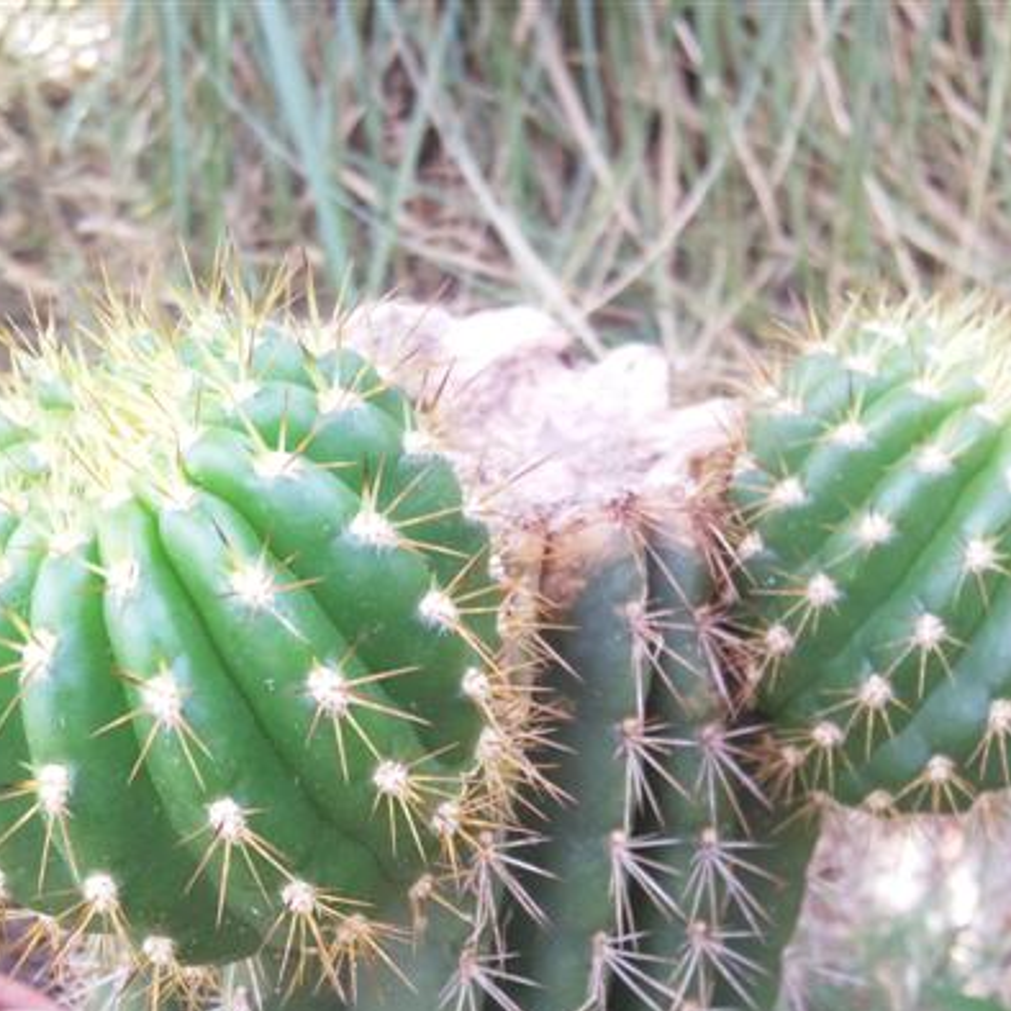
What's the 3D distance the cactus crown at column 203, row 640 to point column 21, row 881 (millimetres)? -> 48 mm
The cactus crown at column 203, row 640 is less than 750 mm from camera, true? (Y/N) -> Y
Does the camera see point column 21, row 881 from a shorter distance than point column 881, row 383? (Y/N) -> Y
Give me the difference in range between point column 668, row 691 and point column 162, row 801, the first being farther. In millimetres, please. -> 70 mm
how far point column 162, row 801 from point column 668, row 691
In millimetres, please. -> 107 mm
